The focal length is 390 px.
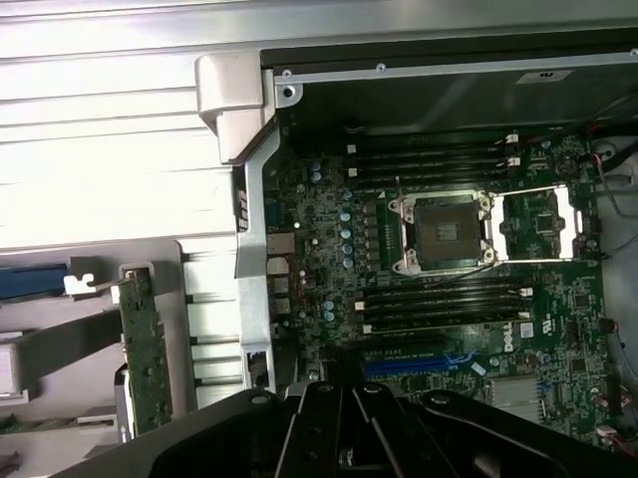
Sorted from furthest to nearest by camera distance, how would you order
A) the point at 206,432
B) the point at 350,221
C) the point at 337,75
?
the point at 350,221 > the point at 337,75 > the point at 206,432

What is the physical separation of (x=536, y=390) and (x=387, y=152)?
25.4 cm

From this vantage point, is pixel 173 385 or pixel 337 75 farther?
pixel 173 385

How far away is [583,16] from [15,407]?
65.0 cm

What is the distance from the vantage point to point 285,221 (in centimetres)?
35.3

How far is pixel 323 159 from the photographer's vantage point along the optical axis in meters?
0.355

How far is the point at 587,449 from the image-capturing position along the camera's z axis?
0.259 ft

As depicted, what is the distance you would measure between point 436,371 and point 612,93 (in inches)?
10.37

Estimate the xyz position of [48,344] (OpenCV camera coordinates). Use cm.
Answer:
(-18.0, 6.7, 25.9)

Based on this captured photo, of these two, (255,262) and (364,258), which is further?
(364,258)

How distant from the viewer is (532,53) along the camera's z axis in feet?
0.684

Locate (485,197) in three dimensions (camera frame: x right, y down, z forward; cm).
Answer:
(15.2, -4.2, 35.3)

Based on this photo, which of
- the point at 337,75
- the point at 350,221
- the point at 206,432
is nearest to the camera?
the point at 206,432

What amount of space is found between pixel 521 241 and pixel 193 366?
0.330 m

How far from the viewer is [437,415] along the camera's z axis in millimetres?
98

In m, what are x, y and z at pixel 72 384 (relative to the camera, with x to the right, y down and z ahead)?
(-0.232, 0.133, 0.367)

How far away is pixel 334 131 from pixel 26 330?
1.117ft

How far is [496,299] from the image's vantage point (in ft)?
1.163

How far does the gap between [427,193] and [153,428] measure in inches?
11.98

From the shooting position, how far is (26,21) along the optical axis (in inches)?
14.66

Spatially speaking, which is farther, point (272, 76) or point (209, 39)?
point (209, 39)

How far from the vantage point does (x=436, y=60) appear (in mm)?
208

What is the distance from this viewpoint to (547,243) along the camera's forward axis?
35.9 cm
